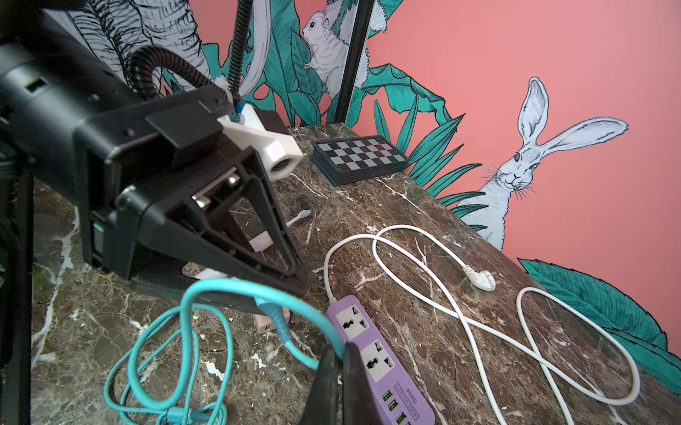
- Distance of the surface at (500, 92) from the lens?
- 19.5 in
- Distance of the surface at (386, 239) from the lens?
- 18.7 in
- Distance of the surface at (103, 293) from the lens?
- 11.3 in
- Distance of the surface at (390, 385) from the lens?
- 10.5 in
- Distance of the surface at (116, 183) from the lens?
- 3.4 in
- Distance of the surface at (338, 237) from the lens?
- 17.6 in
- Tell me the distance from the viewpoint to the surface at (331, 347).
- 3.4 in
